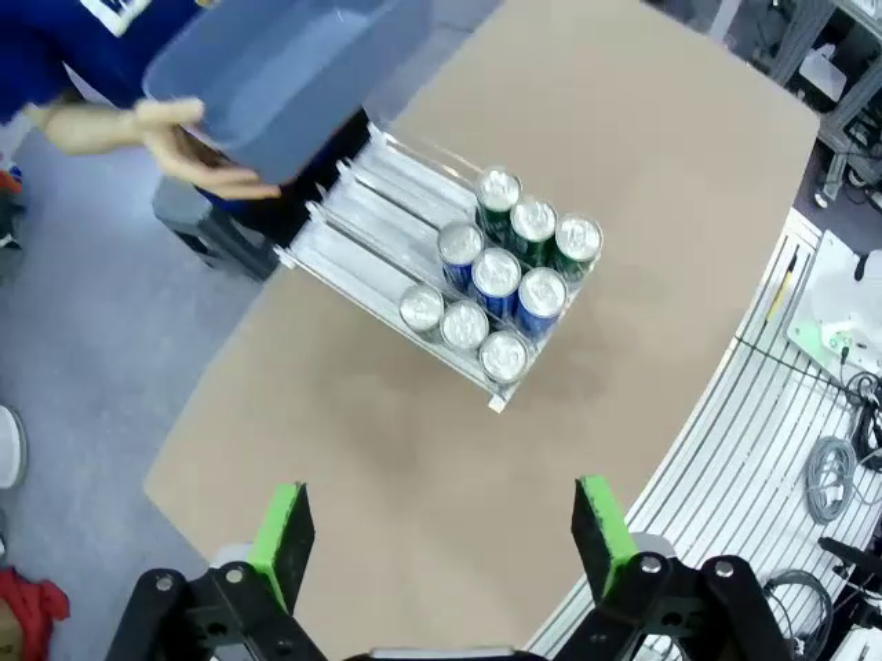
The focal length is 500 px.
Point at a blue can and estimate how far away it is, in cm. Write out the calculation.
Location: (460, 240)
Opposite edges: (438, 248), (473, 260)
Apparent size = sqrt((473 - 438)**2 + (260 - 248)**2) = 37 px
Actual size ~ 4.0 cm
Depth = focal length * actual size / apparent size = 500 * 4.0 / 37 = 54.1 cm
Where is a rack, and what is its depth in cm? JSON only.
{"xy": [368, 240], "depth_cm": 68.9}
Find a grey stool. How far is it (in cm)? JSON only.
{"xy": [228, 247], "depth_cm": 142.7}
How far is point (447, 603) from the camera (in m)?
0.60
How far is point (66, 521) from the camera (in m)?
1.58
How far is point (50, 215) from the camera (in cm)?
187.8
